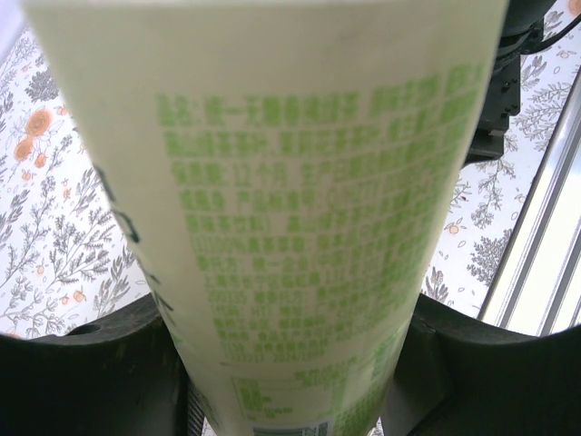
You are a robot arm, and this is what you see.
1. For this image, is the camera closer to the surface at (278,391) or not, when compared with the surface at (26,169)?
Yep.
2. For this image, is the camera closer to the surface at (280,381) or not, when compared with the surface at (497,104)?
Yep.
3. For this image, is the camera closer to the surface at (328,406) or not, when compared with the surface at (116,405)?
Nope.
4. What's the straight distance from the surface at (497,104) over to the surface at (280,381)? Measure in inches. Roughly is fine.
9 inches.
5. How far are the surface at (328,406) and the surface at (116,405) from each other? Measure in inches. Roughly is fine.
2 inches.
